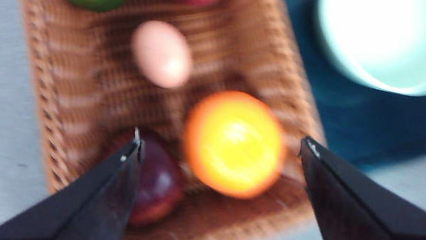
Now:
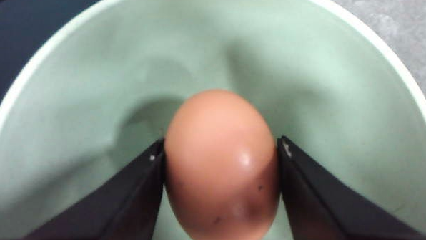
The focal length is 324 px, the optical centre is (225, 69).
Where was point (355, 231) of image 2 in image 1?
on the gripper
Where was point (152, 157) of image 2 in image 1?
on the gripper
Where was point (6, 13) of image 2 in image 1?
out of view
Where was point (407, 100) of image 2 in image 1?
out of view
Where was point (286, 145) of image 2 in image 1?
on the gripper
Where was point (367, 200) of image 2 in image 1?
on the gripper
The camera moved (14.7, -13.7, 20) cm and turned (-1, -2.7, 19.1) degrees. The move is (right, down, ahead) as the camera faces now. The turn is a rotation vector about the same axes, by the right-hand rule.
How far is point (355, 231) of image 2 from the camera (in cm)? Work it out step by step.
Match in image 1: it moves with the camera, so can't triangulate
Estimated depth ~ 7.0 cm
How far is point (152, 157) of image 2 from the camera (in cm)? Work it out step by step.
Match in image 1: it moves with the camera, so can't triangulate
Estimated depth ~ 10.9 cm
